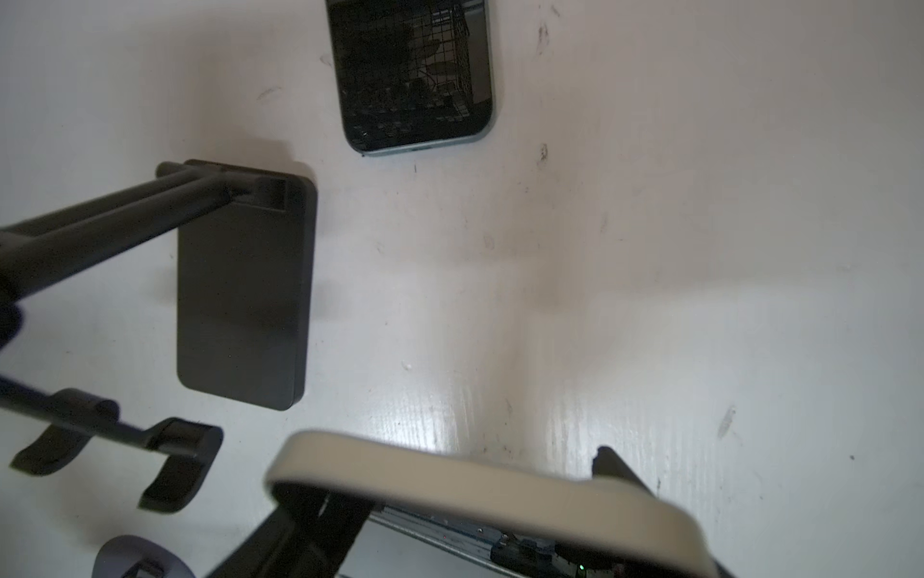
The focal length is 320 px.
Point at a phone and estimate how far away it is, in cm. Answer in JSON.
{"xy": [412, 49], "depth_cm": 14.5}
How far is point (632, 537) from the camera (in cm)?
4.9
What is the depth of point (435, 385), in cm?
16.8
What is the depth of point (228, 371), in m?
0.175
